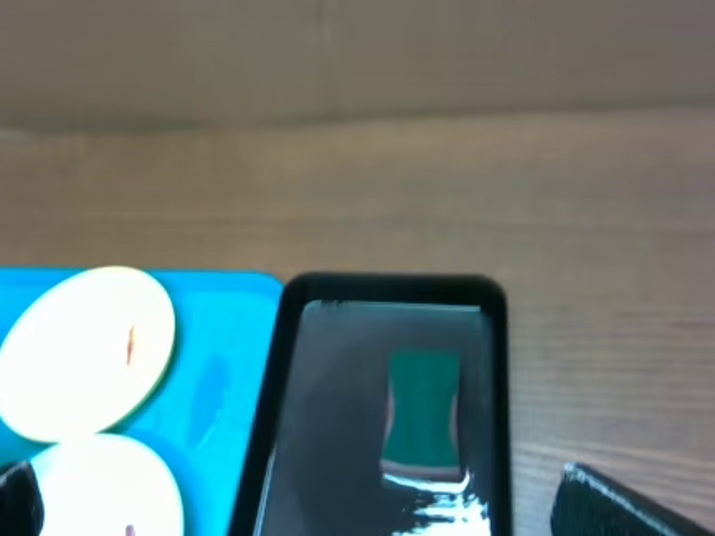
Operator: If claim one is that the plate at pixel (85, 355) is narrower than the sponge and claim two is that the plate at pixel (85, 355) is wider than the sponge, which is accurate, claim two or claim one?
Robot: claim two
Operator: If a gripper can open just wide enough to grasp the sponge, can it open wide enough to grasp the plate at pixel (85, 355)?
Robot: no
